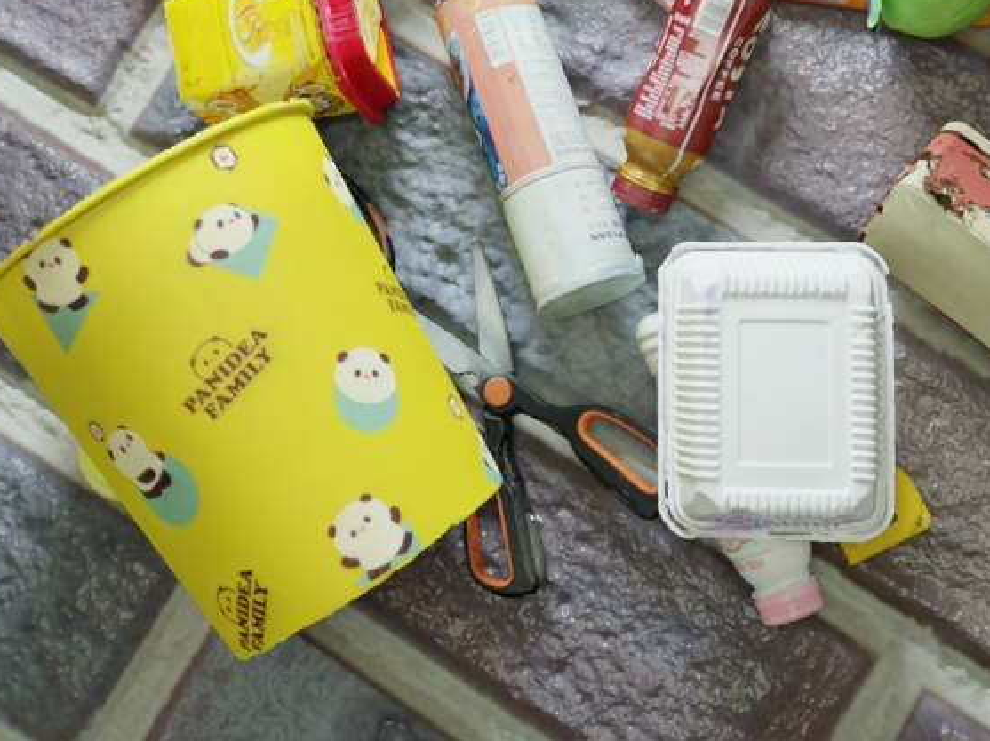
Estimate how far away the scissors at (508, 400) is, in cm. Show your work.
Edges: (476, 242), (540, 589)
True span across the view ~ 22.2 cm
Span in pixels = sqrt((540 - 476)**2 + (589 - 242)**2) = 353 px
Focal length ~ 1630 px
Depth = focal length * true span / span in pixels = 1630 * 22.2 / 353 = 102.5 cm
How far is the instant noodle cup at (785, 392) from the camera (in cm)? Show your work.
Edges: (770, 243), (770, 537)
True span across the view ~ 16.9 cm
Span in pixels = 537 - 243 = 294 px
Depth = focal length * true span / span in pixels = 1630 * 16.9 / 294 = 93.7 cm
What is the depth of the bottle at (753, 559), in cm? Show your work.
Edges: (636, 324), (808, 617)
True span across the view ~ 20.6 cm
Span in pixels = sqrt((808 - 636)**2 + (617 - 324)**2) = 340 px
Depth = focal length * true span / span in pixels = 1630 * 20.6 / 340 = 98.8 cm
